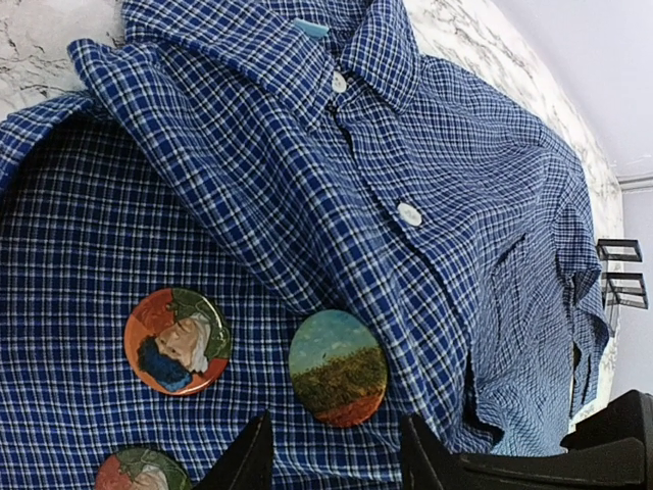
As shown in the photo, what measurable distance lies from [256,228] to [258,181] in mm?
18

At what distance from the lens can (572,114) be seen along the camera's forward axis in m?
0.425

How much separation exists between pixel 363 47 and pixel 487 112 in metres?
0.136

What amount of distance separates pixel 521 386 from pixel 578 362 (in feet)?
0.618

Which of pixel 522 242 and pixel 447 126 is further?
pixel 522 242

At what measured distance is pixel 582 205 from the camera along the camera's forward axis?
1.072 feet

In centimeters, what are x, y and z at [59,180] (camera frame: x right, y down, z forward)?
(-10.6, -2.8, 10.3)

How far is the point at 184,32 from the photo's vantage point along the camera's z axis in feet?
0.369

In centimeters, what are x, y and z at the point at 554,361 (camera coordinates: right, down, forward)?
(24.8, 12.3, 31.8)

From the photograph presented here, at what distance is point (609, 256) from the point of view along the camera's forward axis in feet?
1.467

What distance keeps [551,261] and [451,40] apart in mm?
236

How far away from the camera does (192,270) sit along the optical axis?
13.3 cm

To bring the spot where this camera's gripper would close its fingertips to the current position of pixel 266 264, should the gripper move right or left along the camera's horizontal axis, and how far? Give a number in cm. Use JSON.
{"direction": "left", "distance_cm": 2.4}

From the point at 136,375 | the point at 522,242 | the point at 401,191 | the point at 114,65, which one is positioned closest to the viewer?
the point at 114,65

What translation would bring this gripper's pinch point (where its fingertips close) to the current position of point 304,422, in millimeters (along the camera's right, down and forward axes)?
(-13, 16, 35)

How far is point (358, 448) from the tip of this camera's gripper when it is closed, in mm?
35

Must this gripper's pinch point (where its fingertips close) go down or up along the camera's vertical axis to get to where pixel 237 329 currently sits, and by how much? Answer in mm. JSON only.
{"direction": "up", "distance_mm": 21}

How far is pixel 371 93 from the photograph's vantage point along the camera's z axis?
166 millimetres

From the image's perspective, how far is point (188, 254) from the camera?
132 millimetres

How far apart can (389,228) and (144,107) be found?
0.342 feet

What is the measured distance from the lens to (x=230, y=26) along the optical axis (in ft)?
0.394

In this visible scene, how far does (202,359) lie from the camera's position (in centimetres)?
12.7

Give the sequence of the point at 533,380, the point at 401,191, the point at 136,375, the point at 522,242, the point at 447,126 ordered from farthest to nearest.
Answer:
the point at 533,380 → the point at 522,242 → the point at 447,126 → the point at 401,191 → the point at 136,375

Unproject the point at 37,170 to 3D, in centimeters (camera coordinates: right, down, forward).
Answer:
(-11.6, -3.2, 9.8)

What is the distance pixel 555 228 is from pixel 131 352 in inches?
14.94

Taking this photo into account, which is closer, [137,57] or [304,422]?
[137,57]

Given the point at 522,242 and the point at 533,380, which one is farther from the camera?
the point at 533,380
